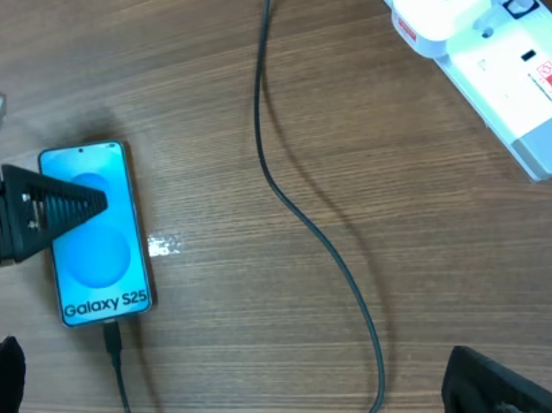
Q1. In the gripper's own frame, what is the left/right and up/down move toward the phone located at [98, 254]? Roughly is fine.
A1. 11 cm left / 11 cm down

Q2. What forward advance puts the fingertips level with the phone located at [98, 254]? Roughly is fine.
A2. approx. 23 cm

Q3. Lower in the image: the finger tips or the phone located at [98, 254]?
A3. the finger tips

